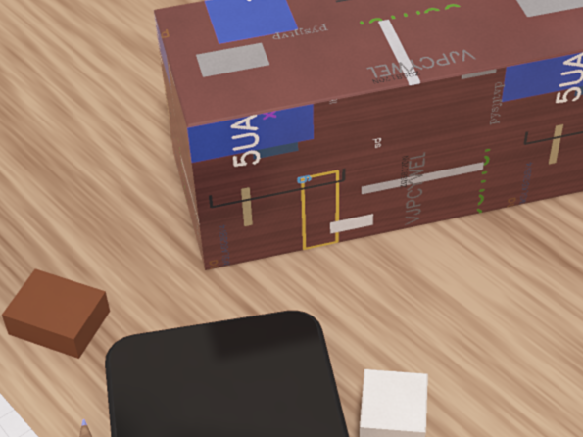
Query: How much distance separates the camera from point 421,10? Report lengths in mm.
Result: 418 mm
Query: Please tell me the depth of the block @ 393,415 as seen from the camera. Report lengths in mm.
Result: 367 mm
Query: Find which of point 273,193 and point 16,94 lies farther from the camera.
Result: point 16,94
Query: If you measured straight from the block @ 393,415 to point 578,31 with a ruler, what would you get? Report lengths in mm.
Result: 151 mm
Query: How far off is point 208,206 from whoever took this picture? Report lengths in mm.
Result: 409 mm
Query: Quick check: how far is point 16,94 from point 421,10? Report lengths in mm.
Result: 190 mm
